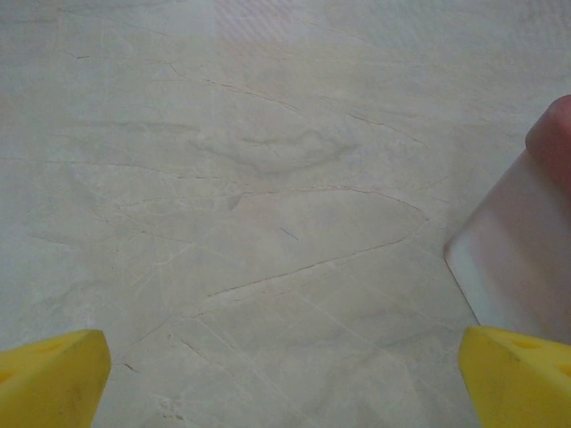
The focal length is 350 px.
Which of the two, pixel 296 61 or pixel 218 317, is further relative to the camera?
pixel 296 61

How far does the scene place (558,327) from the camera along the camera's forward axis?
0.375 feet

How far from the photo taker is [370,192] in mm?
192

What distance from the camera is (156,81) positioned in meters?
0.24

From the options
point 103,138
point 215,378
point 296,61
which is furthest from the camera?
point 296,61

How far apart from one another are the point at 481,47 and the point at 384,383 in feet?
0.95

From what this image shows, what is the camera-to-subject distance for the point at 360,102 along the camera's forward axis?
0.24 metres

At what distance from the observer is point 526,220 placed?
0.396 ft

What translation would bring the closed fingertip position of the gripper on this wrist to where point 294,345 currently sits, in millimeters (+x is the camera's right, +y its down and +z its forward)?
(5, 18, 50)

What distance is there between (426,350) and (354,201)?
0.08m

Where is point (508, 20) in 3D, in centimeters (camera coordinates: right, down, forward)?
(21.3, -18.2, 32.4)

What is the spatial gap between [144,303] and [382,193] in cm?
13.2

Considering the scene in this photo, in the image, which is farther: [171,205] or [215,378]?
[171,205]

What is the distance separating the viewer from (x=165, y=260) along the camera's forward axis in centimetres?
16.2

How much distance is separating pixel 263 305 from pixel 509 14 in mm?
371

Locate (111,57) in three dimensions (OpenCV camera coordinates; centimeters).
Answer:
(-12.6, -11.7, 25.8)

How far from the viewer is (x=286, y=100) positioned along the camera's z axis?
0.776 feet

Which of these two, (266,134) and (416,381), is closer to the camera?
(416,381)

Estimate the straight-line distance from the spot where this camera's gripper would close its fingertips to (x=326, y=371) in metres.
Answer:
0.06

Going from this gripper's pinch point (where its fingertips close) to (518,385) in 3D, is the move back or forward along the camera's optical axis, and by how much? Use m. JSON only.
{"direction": "back", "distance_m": 0.021}

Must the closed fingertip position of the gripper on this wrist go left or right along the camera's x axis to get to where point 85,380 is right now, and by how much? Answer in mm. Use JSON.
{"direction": "left", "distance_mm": 48}

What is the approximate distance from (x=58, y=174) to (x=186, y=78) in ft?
0.36

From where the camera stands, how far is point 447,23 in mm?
314

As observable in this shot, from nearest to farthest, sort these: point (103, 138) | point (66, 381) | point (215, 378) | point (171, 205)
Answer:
point (66, 381), point (215, 378), point (171, 205), point (103, 138)

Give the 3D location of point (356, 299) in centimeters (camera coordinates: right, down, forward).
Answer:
(3.4, 3.7, 15.6)

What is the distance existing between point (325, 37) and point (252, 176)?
0.17 m

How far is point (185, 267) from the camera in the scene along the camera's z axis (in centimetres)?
16.1
